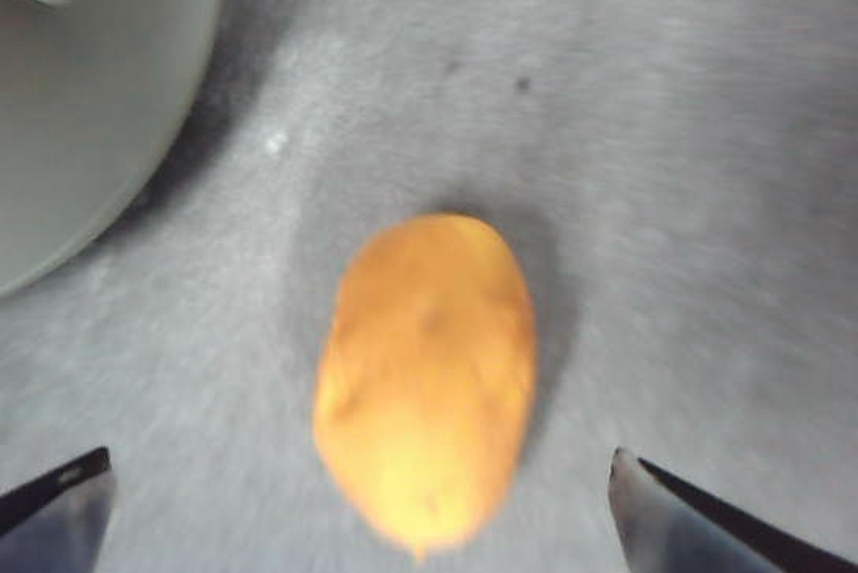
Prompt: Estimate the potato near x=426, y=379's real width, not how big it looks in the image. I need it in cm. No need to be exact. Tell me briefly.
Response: Width-wise, the potato near x=426, y=379 comes in at 6 cm.

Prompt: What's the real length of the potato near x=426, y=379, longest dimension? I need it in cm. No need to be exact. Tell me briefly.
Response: The estimated length of the potato near x=426, y=379 is 9 cm.

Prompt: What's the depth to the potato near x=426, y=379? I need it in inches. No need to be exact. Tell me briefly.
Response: The potato near x=426, y=379 has a depth from the camera of 7 in.

